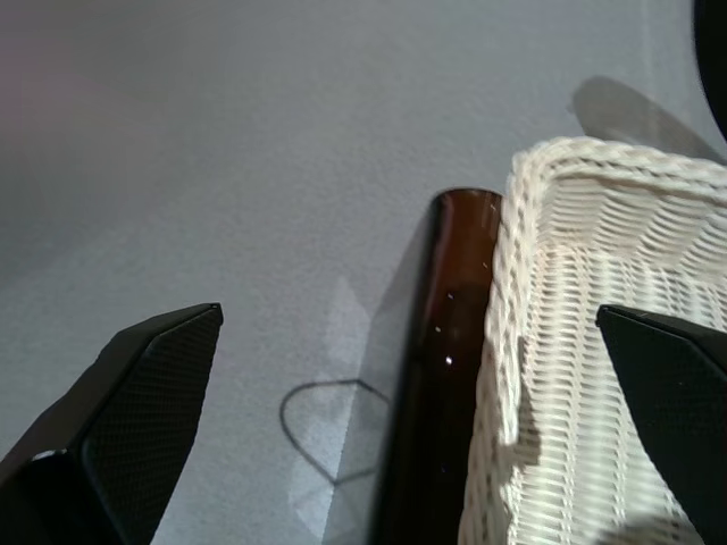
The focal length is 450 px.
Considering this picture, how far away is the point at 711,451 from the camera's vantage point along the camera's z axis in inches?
2.87

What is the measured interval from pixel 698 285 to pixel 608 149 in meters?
0.092

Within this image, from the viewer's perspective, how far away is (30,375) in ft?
1.916

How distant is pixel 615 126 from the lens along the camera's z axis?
0.649 meters

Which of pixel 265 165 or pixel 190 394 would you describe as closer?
pixel 190 394

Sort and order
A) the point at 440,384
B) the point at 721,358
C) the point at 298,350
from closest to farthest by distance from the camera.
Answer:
the point at 721,358, the point at 440,384, the point at 298,350

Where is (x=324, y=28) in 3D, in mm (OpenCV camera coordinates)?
(-64, -438, 779)

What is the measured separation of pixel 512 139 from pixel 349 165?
9.63 inches

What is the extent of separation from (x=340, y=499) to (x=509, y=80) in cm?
65.0

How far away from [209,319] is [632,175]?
0.185m

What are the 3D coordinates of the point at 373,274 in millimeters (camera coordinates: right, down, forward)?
(17, -4, 599)

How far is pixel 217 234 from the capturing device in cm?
64.1

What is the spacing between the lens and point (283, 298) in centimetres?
59.6

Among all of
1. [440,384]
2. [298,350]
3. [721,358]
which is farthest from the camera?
[298,350]

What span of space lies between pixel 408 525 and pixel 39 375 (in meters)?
0.598

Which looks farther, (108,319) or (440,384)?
(108,319)

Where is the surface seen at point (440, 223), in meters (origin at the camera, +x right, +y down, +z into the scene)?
(0.045, -0.030, 0.251)

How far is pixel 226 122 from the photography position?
71.9 centimetres

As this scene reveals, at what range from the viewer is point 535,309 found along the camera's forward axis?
0.222 m

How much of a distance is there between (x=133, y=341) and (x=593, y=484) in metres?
0.204

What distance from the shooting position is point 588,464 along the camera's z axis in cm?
20.1

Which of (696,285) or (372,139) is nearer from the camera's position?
(696,285)

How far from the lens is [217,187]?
671 millimetres
